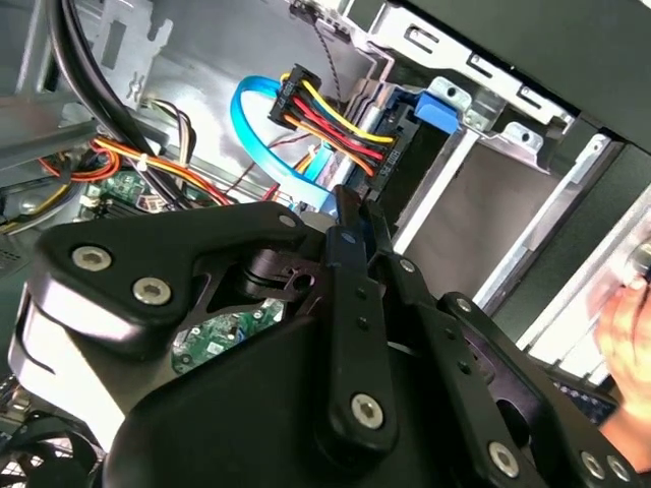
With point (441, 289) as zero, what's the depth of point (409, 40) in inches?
-4.7 in
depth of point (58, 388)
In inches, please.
2.9 in
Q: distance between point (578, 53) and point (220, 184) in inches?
10.1 in
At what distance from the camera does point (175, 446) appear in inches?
2.1 in
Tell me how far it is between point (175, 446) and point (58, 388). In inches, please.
1.4 in
